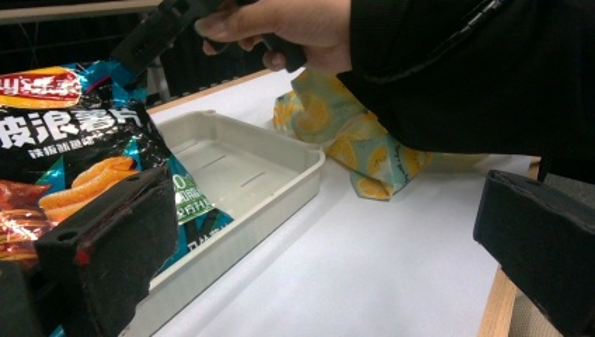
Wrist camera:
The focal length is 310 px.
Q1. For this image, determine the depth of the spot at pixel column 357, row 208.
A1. ~11.2 inches

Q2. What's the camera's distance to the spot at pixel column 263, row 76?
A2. ~26.1 inches

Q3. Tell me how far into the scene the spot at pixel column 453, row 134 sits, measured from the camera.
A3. ~10.0 inches

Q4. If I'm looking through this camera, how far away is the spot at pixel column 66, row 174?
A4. ~7.9 inches

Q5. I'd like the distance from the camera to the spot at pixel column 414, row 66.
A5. ~8.8 inches

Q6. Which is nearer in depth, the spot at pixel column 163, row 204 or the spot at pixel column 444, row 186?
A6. the spot at pixel column 163, row 204

